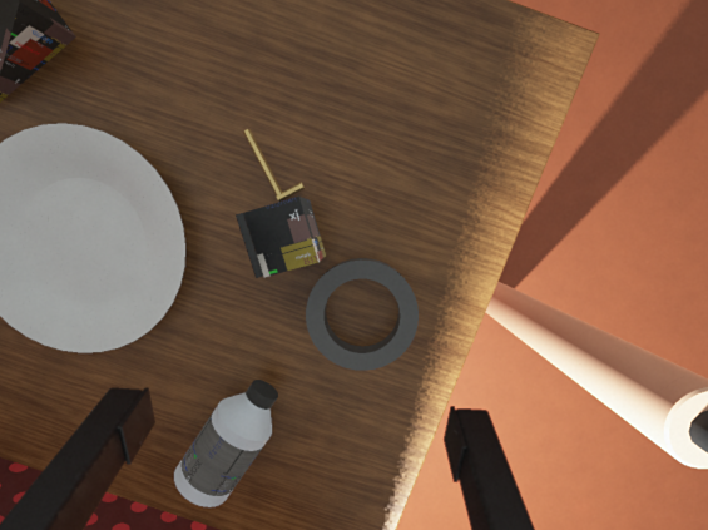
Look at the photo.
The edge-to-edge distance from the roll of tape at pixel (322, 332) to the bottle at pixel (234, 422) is 6.3cm.
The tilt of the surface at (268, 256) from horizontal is 0°.
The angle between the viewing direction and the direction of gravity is 6°.
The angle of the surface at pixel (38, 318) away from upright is 68°.
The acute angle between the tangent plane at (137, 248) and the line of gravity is 90°.
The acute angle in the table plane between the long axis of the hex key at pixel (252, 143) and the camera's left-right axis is 63°.
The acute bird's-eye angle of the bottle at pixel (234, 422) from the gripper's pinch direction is 60°.
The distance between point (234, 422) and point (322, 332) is 12.0cm.
